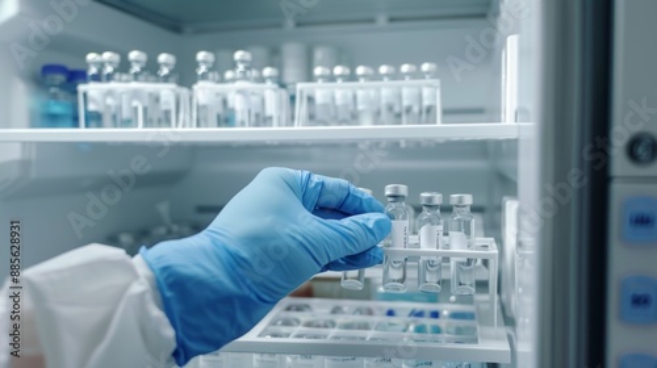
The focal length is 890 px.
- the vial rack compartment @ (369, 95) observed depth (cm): 82.2
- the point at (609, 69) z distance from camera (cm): 50.6
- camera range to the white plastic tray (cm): 71.2
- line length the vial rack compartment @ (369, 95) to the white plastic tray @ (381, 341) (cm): 23.5
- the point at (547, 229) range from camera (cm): 51.2
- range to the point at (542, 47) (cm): 50.8
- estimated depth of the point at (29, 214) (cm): 85.0
